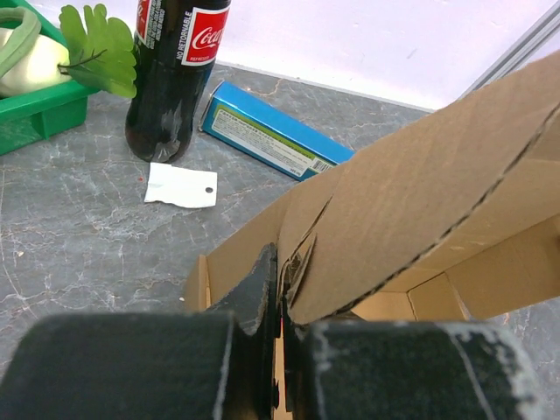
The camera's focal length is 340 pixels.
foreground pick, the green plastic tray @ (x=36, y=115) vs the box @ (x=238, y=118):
The green plastic tray
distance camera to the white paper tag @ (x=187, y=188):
344 mm
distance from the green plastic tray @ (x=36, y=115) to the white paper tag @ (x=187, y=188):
137 mm
